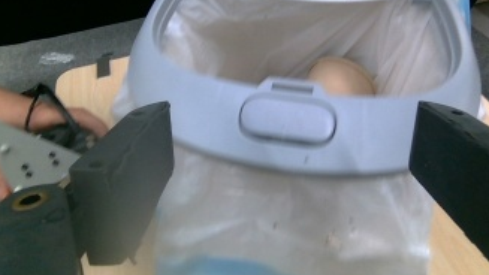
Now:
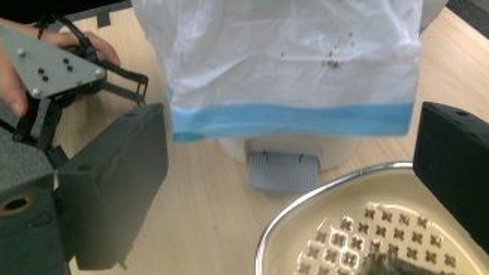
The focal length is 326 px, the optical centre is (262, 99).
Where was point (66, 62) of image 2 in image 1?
[52, 155]
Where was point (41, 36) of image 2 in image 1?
[30, 115]
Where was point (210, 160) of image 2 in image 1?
hidden
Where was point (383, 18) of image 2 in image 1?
[388, 215]
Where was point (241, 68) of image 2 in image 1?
[229, 230]
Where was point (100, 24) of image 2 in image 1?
[100, 74]
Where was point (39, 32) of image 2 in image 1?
[29, 109]
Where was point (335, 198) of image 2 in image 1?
out of view
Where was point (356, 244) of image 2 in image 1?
out of view
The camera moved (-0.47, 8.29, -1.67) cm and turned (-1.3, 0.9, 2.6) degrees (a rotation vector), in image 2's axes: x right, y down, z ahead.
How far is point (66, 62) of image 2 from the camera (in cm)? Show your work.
Same point in image 1: (52, 155)
Lens distortion: small
Corrected for the turn = (52, 155) rotated by (1.3, -0.9, -2.6) degrees = (48, 158)
Disparity in y = 158 - 62 = 96 px
Pixels from centre = 158 - 99 = 59 px
Depth = (focal length × move down - pixels from centre × move ahead) / disparity = (326 × 8.29 - 59 × (-1.67)) / 96 = (2702.54 - (-98.53)) / 96 = 2801.07 / 96 = 29.2 cm
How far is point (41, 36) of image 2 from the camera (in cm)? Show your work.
Same point in image 1: (30, 115)
Lens distortion: small
Corrected for the turn = (30, 115) rotated by (1.3, -0.9, -2.6) degrees = (23, 118)
Disparity in y = 118 - 36 = 82 px
Pixels from centre = 118 - 99 = 19 px
Depth = (focal length × move down - pixels from centre × move ahead) / disparity = (326 × 8.29 - 19 × (-1.67)) / 82 = (2702.54 - (-31.73)) / 82 = 2734.27 / 82 = 33.3 cm
